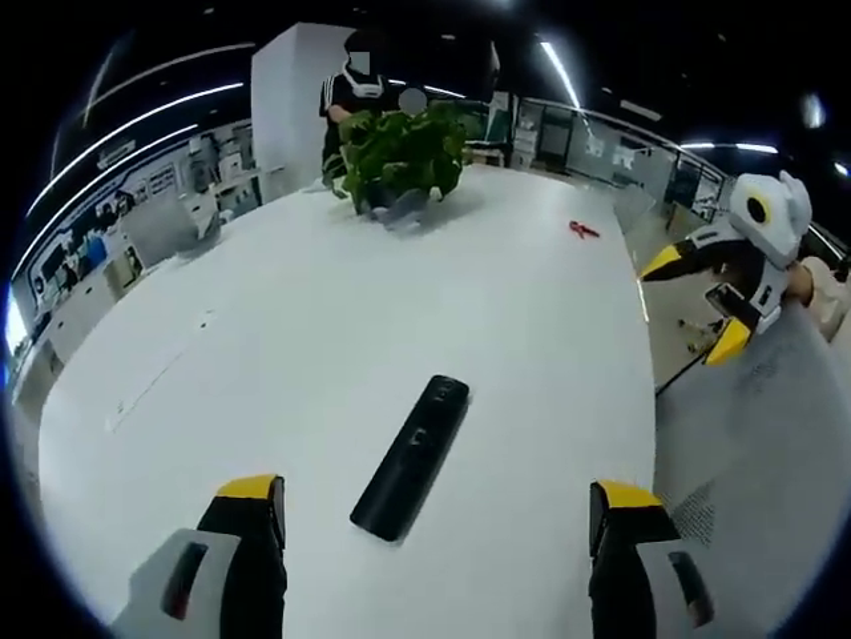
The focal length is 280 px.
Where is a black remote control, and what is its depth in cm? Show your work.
Position in the image: (411, 457)
Edges: (391, 443), (439, 471)
Span in the image = sqrt((439 - 391)^2 + (471 - 443)^2) = 56 px
Real span: about 4.2 cm
Distance from the camera = focal length * real span / span in the image = 280 * 4.2 / 56 = 21.0 cm
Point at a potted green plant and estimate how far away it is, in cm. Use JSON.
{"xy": [396, 160], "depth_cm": 50.4}
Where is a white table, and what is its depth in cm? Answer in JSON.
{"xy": [333, 320], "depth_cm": 32.7}
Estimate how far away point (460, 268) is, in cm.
42.4
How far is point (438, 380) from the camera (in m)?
0.251
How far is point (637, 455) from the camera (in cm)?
20.5
